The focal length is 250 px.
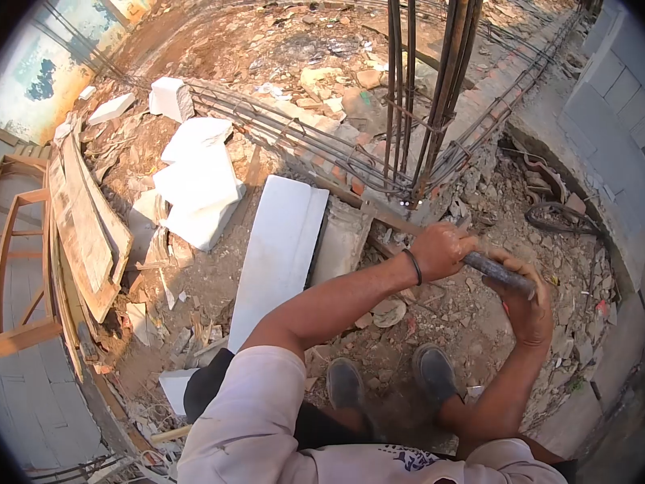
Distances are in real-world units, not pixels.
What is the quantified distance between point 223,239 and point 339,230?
40.8 cm

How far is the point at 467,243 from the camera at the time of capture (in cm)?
32.2

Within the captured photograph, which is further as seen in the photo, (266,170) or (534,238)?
(266,170)

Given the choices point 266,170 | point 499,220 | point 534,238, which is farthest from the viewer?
point 266,170

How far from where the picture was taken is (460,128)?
0.607 m

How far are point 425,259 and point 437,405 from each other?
15.85 inches

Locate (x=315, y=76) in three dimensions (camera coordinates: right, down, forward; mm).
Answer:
(-34, -681, 854)

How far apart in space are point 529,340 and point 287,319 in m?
0.361

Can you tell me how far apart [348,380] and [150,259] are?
83.4 centimetres

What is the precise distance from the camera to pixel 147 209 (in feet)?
2.635

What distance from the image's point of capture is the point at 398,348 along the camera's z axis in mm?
616

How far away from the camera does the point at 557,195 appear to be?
54.1cm

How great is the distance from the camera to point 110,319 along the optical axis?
2.810ft

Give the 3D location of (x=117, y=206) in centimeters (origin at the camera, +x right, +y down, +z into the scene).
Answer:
(-93.1, -17.0, 82.9)

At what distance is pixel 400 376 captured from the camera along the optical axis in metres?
0.582

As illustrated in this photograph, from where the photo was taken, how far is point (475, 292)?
0.593 meters

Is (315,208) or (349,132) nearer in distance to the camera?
(349,132)

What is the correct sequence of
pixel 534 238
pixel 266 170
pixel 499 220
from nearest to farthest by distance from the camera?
pixel 534 238 < pixel 499 220 < pixel 266 170

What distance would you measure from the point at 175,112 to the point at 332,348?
1.119m

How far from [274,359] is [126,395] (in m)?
1.462

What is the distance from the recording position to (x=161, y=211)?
0.818 metres

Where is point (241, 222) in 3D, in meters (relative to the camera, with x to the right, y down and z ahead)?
(-0.281, -0.069, 0.824)

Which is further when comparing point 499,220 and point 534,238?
point 499,220
